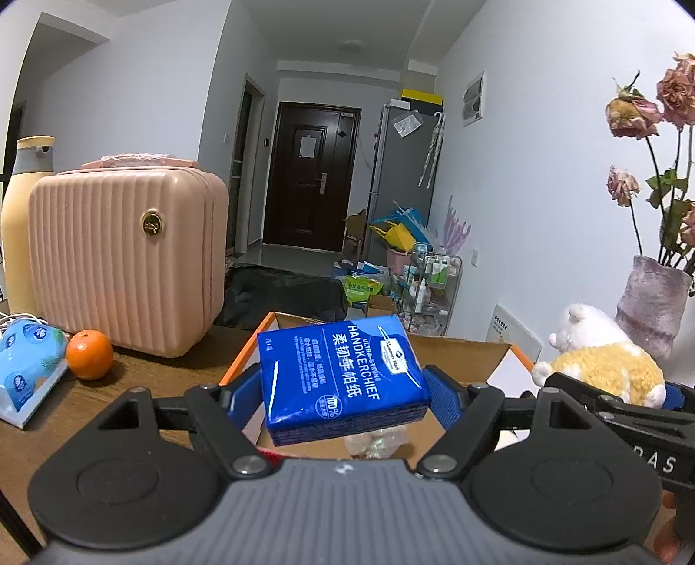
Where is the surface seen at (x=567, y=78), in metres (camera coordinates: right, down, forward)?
(0.832, -0.797, 0.805)

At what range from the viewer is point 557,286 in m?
0.953

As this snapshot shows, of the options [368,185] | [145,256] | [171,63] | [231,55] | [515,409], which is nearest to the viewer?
[515,409]

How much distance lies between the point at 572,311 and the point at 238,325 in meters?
1.126

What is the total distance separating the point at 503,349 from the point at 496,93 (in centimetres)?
173.3

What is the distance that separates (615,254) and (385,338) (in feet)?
2.943

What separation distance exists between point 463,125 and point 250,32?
2.356 m

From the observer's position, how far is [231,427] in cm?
7.4

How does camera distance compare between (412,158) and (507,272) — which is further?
(412,158)

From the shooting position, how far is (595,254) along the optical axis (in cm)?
75.3

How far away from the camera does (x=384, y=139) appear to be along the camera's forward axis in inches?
104.13

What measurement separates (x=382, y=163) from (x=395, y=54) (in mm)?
1762

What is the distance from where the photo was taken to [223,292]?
458mm

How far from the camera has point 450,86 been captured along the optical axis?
7.860 ft

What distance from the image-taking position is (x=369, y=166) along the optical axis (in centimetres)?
438.0

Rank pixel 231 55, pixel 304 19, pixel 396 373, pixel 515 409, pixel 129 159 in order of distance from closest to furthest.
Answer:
pixel 515 409 < pixel 396 373 < pixel 129 159 < pixel 231 55 < pixel 304 19

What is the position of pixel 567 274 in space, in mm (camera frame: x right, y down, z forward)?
(736, -55, 898)

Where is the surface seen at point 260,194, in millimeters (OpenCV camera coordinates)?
(-1170, -1316, 4225)

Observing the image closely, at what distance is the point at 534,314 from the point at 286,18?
3407 mm

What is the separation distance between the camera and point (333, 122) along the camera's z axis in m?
4.181

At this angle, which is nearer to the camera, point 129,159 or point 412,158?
point 129,159

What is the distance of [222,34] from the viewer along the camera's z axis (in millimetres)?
1913

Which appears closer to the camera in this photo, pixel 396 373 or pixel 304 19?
pixel 396 373
